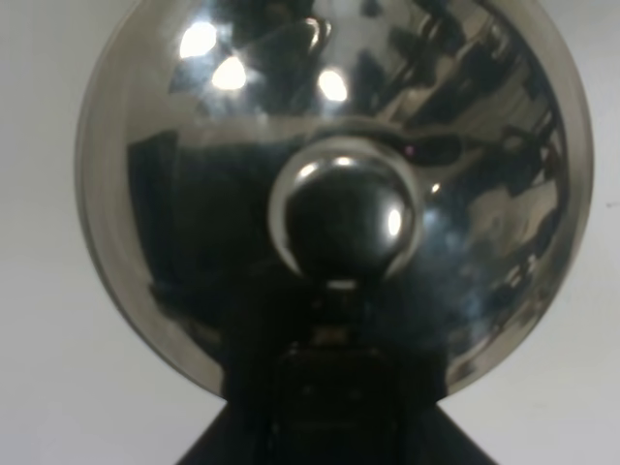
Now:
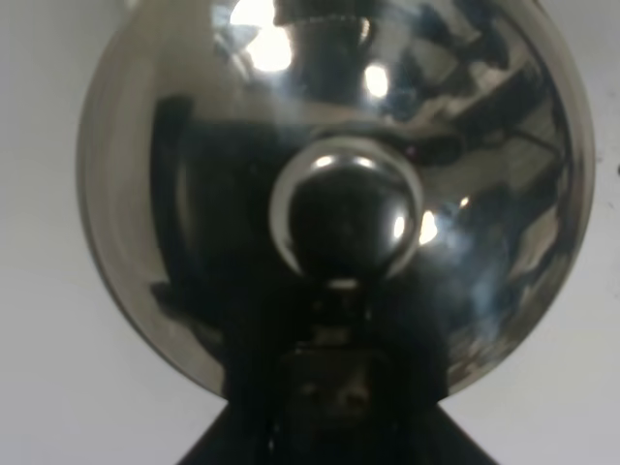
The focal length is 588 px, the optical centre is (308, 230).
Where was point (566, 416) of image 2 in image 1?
out of view
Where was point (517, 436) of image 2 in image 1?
out of view
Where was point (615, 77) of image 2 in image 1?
out of view
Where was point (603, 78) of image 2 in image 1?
out of view
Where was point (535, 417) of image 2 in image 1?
out of view
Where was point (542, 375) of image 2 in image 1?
out of view
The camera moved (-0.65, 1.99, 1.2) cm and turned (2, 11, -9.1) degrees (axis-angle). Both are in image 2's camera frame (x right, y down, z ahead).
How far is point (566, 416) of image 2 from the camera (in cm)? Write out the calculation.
In image 1: out of view, so can't triangulate
Estimated depth ~ 30.0 cm
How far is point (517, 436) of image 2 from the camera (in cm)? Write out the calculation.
In image 1: out of view, so can't triangulate
Estimated depth ~ 33.1 cm
